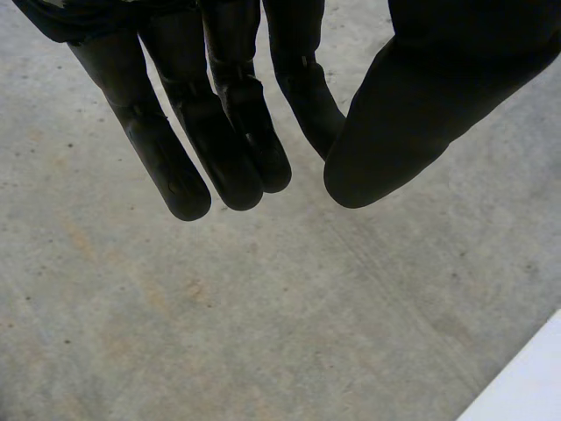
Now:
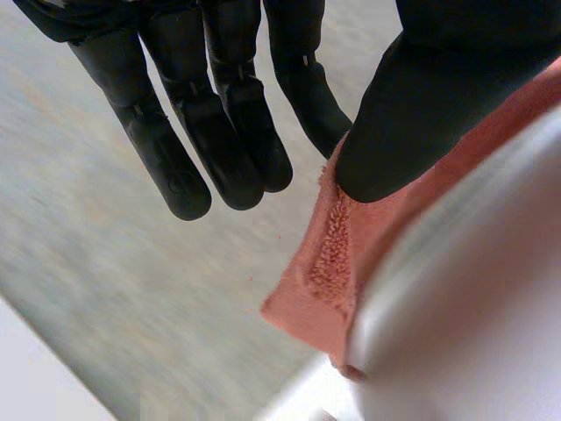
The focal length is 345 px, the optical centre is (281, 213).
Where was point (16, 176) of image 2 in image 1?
[49, 315]
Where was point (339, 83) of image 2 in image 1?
[367, 229]
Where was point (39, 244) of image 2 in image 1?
[59, 387]
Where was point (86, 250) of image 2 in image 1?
[104, 396]
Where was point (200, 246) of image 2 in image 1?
[219, 397]
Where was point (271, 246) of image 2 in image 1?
[292, 400]
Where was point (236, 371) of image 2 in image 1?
out of view
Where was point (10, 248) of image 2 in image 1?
[31, 391]
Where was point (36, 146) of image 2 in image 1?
[72, 286]
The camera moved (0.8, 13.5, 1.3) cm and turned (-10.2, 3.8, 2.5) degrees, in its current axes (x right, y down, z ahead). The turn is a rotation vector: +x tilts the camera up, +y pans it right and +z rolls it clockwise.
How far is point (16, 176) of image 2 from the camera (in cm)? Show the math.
Match in image 1: (49, 315)
Lens distortion: small
Without the rotation = (49, 315) rotated by (10.2, -3.8, -2.5) degrees = (28, 265)
Shift in y = 265 - 176 = 89 px
Pixels from centre = 265 - 213 = 52 px
Depth = (focal length · move down - pixels from centre · move ahead) / shift = (345 · 13.5 - 52 · 1.3) / 89 = (4657.5 - 67.6) / 89 = 4589.9 / 89 = 51.6 cm
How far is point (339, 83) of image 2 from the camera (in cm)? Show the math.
Match in image 1: (367, 229)
Lens distortion: small
Without the rotation = (367, 229) rotated by (10.2, -3.8, -2.5) degrees = (343, 164)
Shift in y = 164 - 83 = 81 px
Pixels from centre = 164 - 213 = -49 px
Depth = (focal length · move down - pixels from centre · move ahead) / shift = (345 · 13.5 - (-49) · 1.3) / 81 = (4657.5 - (-63.7)) / 81 = 4721.2 / 81 = 58.3 cm
